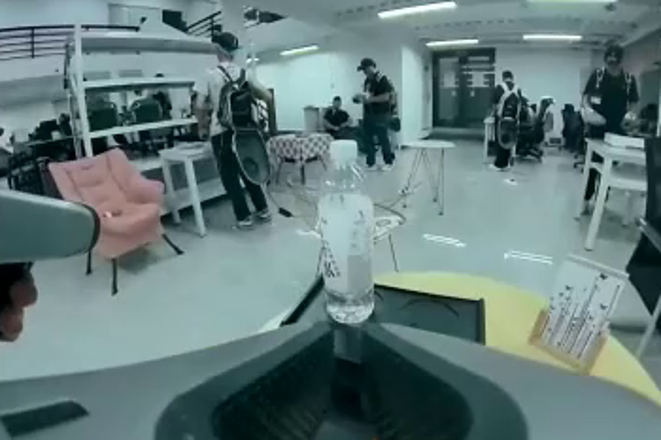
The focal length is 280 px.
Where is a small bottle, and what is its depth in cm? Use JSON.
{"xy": [344, 212], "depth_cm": 30.0}
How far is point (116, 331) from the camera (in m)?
1.225
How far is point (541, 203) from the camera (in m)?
2.765
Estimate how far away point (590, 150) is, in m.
2.076
